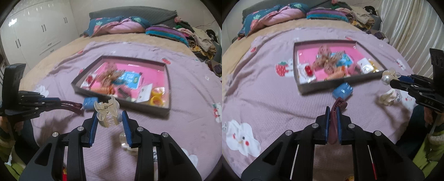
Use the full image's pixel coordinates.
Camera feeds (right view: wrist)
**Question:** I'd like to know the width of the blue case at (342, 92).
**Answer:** Roughly 0.034 m

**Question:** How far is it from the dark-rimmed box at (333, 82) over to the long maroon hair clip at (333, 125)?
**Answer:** Roughly 0.113 m

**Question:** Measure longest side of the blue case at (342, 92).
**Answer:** Roughly 0.051 m

